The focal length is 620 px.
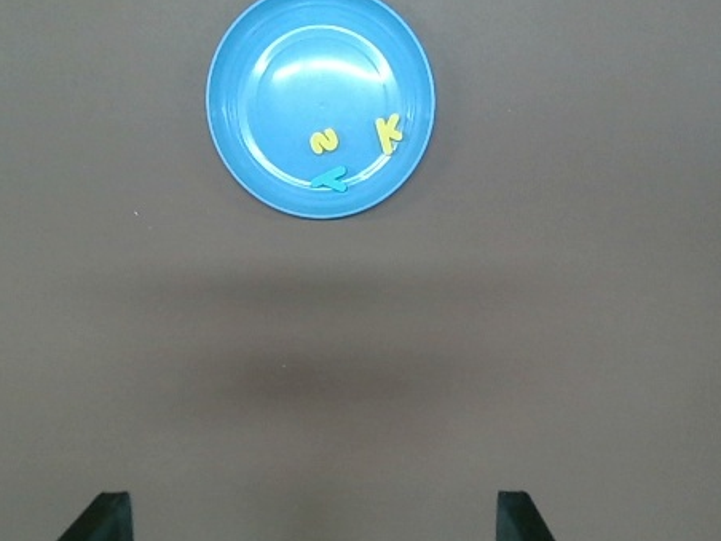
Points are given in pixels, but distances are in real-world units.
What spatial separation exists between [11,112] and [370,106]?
1.058 ft

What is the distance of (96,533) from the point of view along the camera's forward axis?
12.9 cm

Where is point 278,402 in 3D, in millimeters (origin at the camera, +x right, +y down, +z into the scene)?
(-82, 132, 617)

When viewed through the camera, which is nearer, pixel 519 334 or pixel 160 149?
pixel 160 149

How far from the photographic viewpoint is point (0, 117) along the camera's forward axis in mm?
550

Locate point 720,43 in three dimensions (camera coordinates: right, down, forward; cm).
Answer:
(32.3, -20.4, 55.4)

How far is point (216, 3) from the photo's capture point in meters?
0.54

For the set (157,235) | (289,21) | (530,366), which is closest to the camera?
(289,21)

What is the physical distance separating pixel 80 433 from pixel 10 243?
0.20 metres

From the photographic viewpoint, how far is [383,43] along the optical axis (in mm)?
538

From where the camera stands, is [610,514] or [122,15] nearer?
[122,15]

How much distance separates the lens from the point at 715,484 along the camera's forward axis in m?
0.65

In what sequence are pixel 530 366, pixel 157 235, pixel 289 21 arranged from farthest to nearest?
pixel 530 366 > pixel 157 235 > pixel 289 21

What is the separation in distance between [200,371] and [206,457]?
9.4 cm

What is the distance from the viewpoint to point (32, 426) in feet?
2.02

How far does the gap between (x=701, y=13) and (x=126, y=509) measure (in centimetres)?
60.9

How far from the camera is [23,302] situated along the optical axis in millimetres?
588

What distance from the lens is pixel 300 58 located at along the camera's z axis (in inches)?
21.32

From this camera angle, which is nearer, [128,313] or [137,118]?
[137,118]

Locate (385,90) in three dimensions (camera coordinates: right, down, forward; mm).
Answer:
(22, -160, 548)

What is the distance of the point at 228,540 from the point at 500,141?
19.33 inches

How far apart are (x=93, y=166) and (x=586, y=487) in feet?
1.92

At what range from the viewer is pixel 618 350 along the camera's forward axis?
2.016ft
